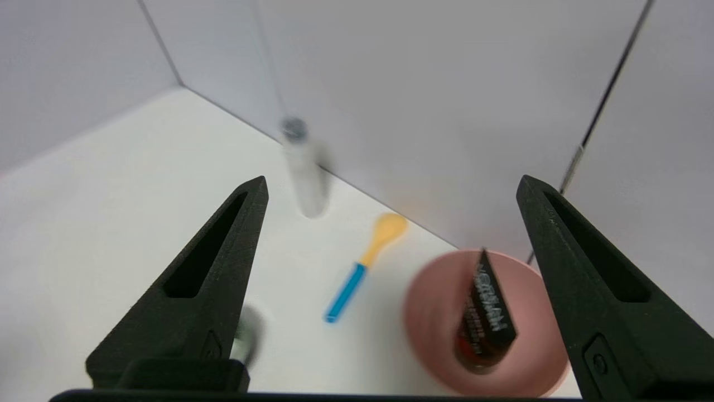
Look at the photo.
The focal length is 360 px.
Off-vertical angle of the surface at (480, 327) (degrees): 5
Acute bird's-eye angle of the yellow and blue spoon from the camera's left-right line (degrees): 55
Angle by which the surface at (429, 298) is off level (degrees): 61
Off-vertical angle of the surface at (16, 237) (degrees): 90
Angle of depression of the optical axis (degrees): 47
